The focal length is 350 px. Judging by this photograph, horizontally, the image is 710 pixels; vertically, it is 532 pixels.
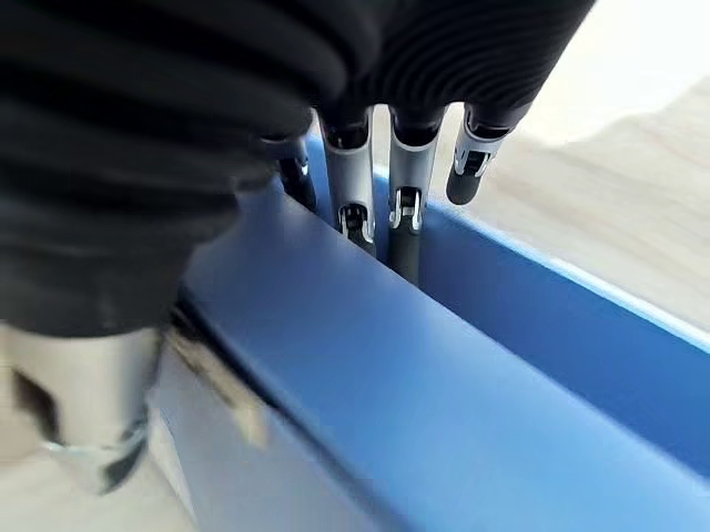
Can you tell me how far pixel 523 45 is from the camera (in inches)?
2.64

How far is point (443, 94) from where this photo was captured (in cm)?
8.2

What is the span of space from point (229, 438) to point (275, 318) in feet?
0.157

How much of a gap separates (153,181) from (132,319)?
0.027 meters

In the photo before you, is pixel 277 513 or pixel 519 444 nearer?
pixel 519 444

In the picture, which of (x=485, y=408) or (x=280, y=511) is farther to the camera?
(x=280, y=511)

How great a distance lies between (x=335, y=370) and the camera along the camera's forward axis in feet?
0.248

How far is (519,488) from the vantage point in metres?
0.065

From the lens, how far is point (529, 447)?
0.069 m

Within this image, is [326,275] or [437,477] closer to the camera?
[437,477]

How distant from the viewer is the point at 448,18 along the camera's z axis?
59mm

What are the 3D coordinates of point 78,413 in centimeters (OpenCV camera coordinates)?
(-5.1, 2.6, 7.0)

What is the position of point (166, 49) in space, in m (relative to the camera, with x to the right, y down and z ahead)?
(-0.020, -0.027, 0.041)

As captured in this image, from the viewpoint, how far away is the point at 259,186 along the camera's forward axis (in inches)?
2.54

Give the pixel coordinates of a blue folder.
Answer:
[444,410]

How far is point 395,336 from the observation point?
8.2 centimetres

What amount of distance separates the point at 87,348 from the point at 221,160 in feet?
0.133

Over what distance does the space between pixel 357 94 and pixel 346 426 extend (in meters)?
0.072
